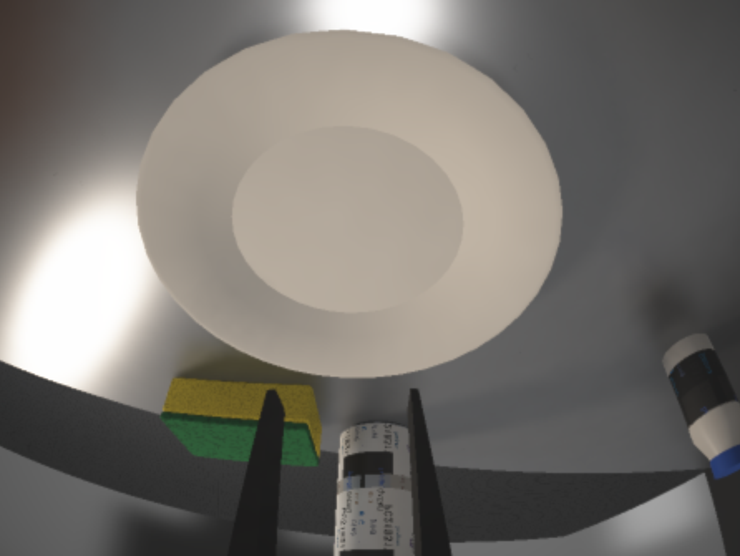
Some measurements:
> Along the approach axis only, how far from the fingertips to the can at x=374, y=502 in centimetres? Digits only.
0.6
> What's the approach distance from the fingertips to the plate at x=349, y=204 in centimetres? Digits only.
8.5
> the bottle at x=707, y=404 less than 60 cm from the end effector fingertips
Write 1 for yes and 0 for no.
1
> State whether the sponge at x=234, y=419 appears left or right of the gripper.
left
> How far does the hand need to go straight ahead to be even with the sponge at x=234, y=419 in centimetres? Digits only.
5.1
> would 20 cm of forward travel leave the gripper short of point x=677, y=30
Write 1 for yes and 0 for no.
0
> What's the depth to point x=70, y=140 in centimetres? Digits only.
14.6
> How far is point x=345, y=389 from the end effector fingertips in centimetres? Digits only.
16.7
